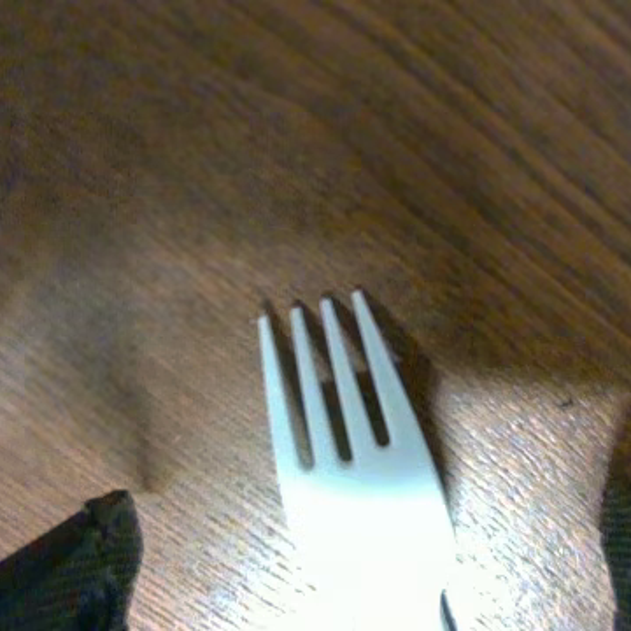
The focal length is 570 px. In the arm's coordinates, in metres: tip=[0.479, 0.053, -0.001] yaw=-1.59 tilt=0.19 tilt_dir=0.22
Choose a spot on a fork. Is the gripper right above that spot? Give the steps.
Fork: pixel (363, 493)
Spot straight below the gripper: (354, 522)
Offset right in the image ≈ 0.001 m
Offset up in the image ≈ 0.007 m
Image right, in the arm's axes = (cos(yaw), sin(yaw)) = (cos(-1.59), sin(-1.59)) = (-0.019, -1.000)
Image up, in the arm's axes = (-sin(yaw), cos(yaw)) = (1.000, -0.019)
Move = offset right · image right + offset up · image up = 0.001 · (-0.019, -1.000) + 0.007 · (1.000, -0.019) = (0.007, -0.001) m
New position = tip + move = (0.479, 0.053) + (0.007, -0.001) = (0.486, 0.052) m
Length of the move = √(0.007² + (-0.001)²) = 0.007 m
Lined up (within 0.02 m)? 0.007 < 0.02, so yes
